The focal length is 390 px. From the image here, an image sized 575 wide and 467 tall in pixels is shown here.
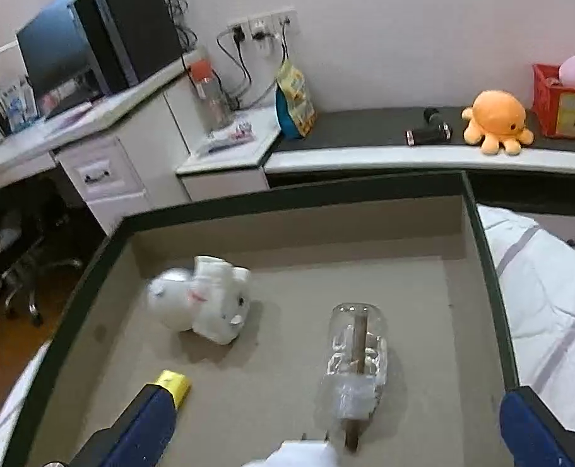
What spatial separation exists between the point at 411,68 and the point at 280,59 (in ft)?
1.394

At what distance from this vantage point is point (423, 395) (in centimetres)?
18.5

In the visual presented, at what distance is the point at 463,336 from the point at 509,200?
0.838m

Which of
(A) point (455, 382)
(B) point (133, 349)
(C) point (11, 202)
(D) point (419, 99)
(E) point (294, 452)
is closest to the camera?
(E) point (294, 452)

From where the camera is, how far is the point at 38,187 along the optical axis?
1.551 metres

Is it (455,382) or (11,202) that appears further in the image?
(11,202)

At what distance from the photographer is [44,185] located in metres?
1.587

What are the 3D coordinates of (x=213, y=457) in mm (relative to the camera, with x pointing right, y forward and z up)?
(-45, 190, -123)

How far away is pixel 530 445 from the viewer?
7.3 centimetres

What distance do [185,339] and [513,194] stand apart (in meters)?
0.905

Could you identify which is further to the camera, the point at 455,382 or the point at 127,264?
the point at 127,264

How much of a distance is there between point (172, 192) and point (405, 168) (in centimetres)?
69.9

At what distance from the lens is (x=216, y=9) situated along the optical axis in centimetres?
116.9

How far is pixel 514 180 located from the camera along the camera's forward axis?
85.0 centimetres

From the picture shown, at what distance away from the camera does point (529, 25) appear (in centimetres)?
87.5

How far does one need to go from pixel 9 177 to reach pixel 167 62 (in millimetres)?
748

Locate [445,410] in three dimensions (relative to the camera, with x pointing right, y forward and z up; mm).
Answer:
(81, 174, -91)

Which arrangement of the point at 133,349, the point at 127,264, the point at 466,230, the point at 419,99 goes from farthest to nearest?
the point at 419,99 → the point at 127,264 → the point at 133,349 → the point at 466,230

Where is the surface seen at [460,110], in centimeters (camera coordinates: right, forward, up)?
(52.0, 108.2, 39.7)

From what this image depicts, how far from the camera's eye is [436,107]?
44.20 inches

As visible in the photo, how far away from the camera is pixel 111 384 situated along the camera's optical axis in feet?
0.824

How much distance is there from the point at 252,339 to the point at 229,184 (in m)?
0.949

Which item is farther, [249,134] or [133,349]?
[249,134]
